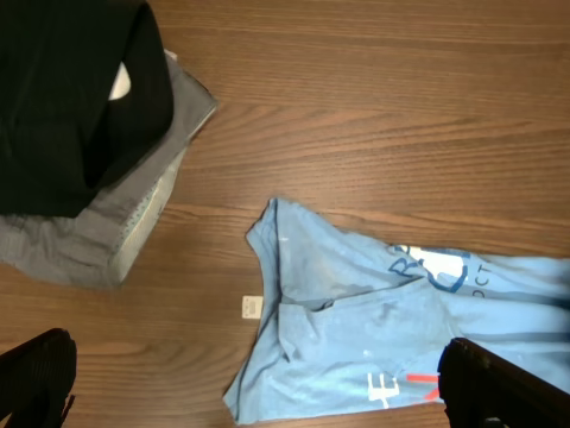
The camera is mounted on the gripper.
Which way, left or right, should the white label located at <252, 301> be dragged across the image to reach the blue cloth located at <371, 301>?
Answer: right
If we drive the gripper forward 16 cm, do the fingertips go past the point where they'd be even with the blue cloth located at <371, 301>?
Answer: nope
